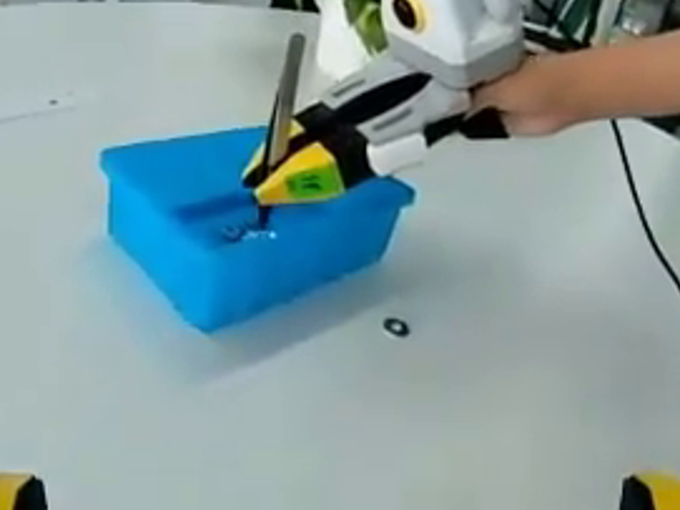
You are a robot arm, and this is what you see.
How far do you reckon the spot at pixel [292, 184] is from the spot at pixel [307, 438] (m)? ~0.137 meters
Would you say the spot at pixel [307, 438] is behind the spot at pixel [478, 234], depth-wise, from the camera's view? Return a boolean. false
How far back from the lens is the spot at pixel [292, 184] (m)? ~0.291 meters
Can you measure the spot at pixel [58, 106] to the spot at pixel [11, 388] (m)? ~0.346 meters
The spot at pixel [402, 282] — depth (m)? ~0.348 meters
